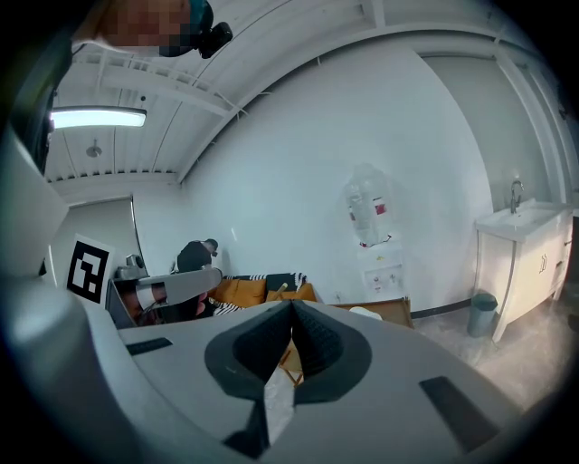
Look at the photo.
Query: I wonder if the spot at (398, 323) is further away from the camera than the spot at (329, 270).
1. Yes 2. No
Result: 2
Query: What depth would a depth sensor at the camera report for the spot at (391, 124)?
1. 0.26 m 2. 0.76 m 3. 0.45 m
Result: 2
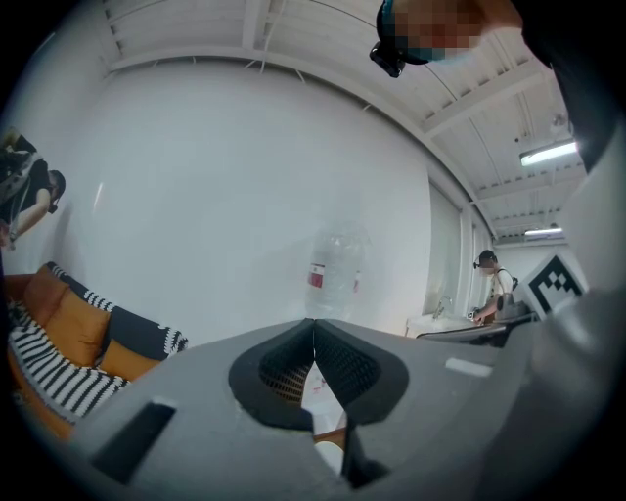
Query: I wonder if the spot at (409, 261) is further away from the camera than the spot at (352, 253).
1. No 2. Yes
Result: 2
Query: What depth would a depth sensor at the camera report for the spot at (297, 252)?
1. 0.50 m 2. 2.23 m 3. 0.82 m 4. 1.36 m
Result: 3
